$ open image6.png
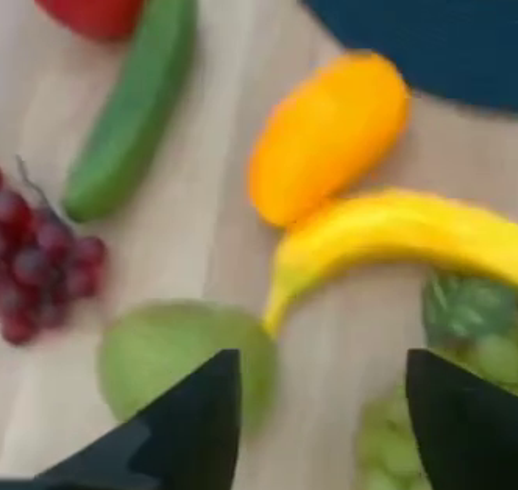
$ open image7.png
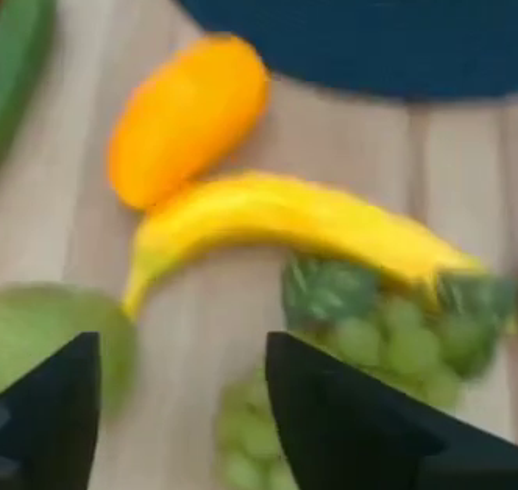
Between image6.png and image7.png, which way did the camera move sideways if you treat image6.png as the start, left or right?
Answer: Right.
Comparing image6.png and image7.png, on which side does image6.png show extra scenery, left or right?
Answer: Left.
